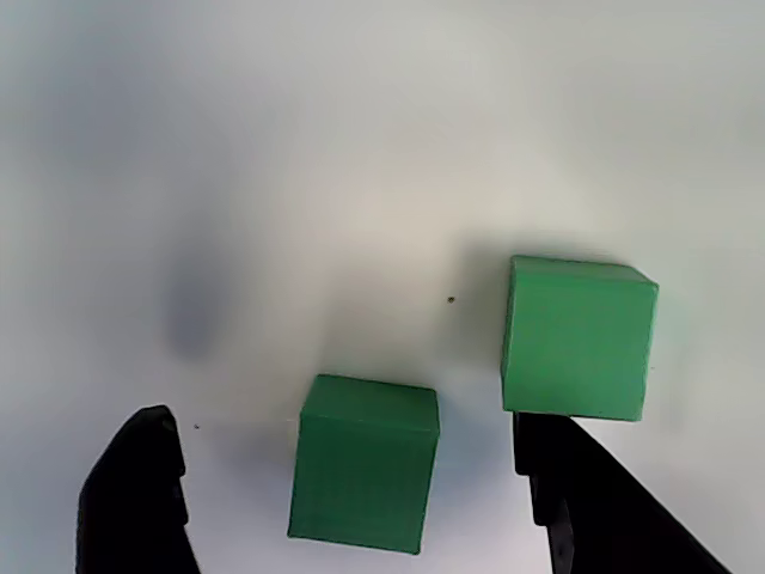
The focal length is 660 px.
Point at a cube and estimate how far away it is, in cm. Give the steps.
Position in the image: (367, 439)
Edges: (297, 454), (431, 472)
Span in the image = √((431 - 297)² + (472 - 454)²) = 135 px
True span ≈ 2.0 cm
Distance from the camera = focal length × true span / span in the image = 660 × 2.0 / 135 = 9.8 cm
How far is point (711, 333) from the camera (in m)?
0.111
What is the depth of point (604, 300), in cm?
9.4
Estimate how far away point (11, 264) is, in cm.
10.6
